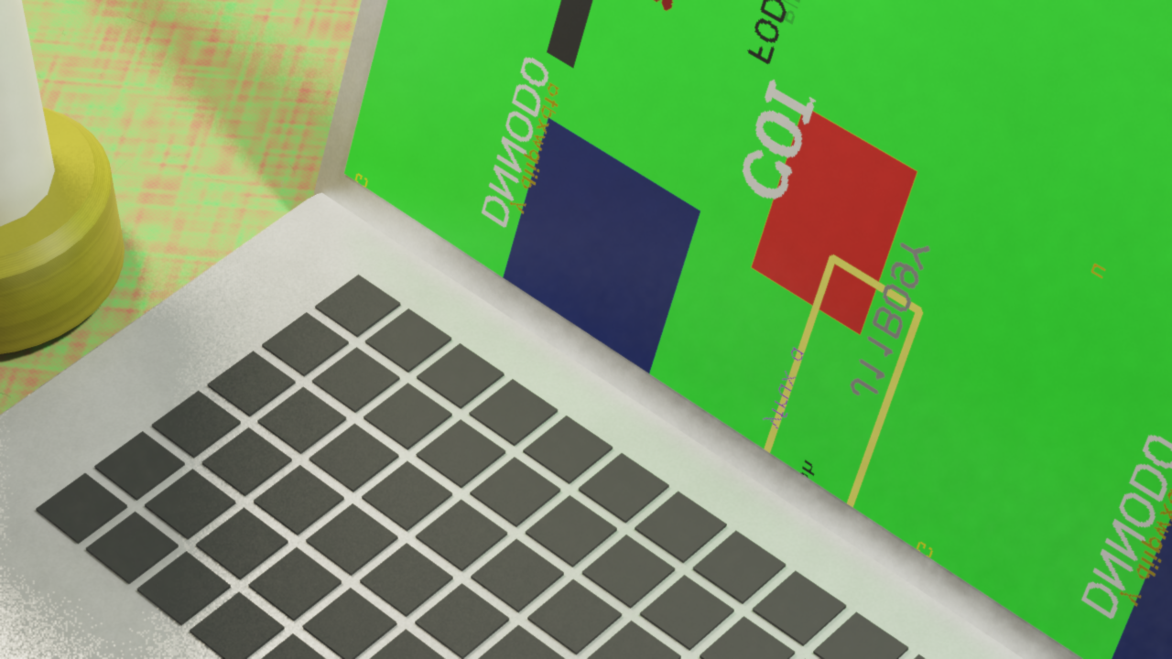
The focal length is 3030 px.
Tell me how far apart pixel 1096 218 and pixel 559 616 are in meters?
0.159

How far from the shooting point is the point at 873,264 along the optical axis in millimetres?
716

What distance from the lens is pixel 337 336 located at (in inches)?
31.07

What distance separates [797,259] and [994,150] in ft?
0.210

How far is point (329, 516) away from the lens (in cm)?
74.7

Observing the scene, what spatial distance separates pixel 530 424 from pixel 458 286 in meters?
0.054

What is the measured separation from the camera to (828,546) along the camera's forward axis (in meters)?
0.738

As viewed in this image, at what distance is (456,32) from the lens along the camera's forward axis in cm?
78.5

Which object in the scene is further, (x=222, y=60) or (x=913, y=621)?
(x=222, y=60)

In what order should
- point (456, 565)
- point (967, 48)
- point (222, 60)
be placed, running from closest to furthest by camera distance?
point (967, 48)
point (456, 565)
point (222, 60)

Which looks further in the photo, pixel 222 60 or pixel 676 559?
pixel 222 60

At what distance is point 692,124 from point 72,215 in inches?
6.65

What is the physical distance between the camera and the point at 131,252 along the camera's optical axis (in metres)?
0.831

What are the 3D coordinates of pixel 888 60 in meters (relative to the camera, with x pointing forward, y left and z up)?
(0.701, -0.070, 0.062)

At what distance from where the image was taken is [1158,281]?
668mm

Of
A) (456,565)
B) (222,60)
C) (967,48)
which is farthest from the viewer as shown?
(222,60)

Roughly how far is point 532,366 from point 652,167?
6.5 cm

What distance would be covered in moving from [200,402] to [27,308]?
2.21 inches

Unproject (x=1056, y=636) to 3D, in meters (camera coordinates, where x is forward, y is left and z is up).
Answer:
(0.705, -0.109, -0.072)

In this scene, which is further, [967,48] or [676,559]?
[676,559]

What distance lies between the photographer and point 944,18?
68.9cm

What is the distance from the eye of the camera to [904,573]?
730 mm

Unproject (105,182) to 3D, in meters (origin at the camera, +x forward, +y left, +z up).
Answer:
(0.804, 0.127, 0.039)
